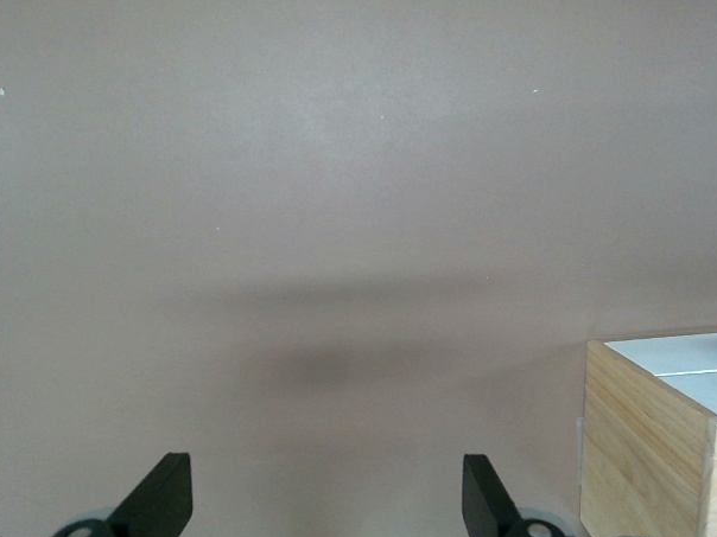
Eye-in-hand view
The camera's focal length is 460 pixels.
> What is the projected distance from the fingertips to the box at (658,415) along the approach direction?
26.4 centimetres
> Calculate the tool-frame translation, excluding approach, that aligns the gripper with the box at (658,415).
right: 29.6 centimetres, down: 8.1 centimetres
